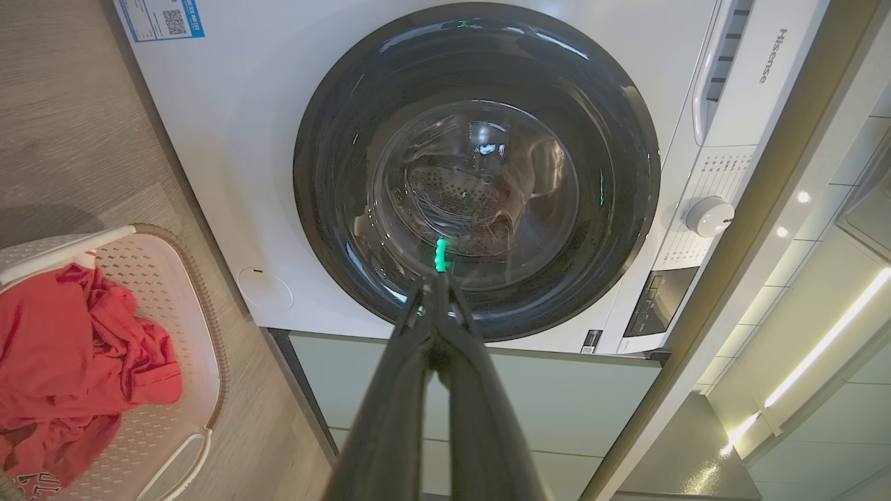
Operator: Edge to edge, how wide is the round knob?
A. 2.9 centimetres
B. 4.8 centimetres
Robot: B
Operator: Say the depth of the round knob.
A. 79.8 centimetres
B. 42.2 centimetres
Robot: B
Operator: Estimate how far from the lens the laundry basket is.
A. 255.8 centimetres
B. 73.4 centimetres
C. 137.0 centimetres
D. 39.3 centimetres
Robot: D
